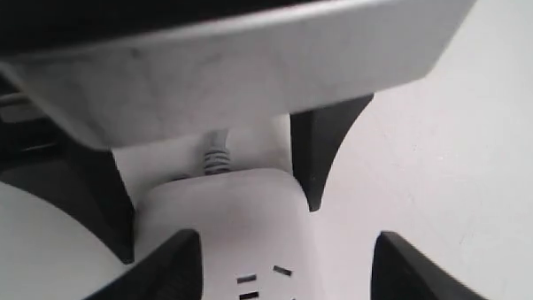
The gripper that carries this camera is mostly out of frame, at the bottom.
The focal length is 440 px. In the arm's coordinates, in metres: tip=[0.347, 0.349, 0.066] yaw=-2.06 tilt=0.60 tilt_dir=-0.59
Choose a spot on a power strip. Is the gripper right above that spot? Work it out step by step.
Power strip: at (258, 234)
Where the gripper would land: (273, 281)
Error right in the image ≈ -0.006 m
Error up in the image ≈ 0.017 m
Image right, in the arm's axes = (cos(yaw), sin(yaw)) = (cos(-2.06), sin(-2.06)) = (-0.470, -0.883)
Image up, in the arm's axes = (-sin(yaw), cos(yaw)) = (0.883, -0.470)
Move = error right · image right + error up · image up = -0.006 · (-0.470, -0.883) + 0.017 · (0.883, -0.470) = (0.018, -0.003) m
New position = tip + move = (0.347, 0.349) + (0.018, -0.003) = (0.365, 0.346) m
Length of the move = √(0.018² + (-0.003)²) = 0.018 m
Lined up (within 0.02 m)? 0.018 < 0.02, so yes
